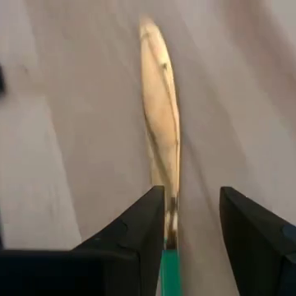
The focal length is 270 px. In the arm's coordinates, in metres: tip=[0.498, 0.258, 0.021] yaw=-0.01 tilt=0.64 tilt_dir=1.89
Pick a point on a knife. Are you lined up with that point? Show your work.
Knife: at (160, 136)
Spot straight below the gripper: (201, 198)
Offset right in the image ≈ -0.019 m
Offset up in the image ≈ 0.031 m
Image right, in the arm's axes = (cos(yaw), sin(yaw)) = (cos(-0.01), sin(-0.01)) = (1.000, -0.010)
Image up, in the arm's axes = (-sin(yaw), cos(yaw)) = (0.010, 1.000)
Move = offset right * image right + offset up * image up = -0.019 * (1.000, -0.010) + 0.031 * (0.010, 1.000) = (-0.019, 0.031) m
Goal = tip + move = (0.498, 0.258) + (-0.019, 0.031) = (0.479, 0.289) m
Distance to move = sqrt((-0.019)^2 + 0.031^2) = 0.036 m
Lined up (within 0.02 m)? 0.036 >= 0.02, so no
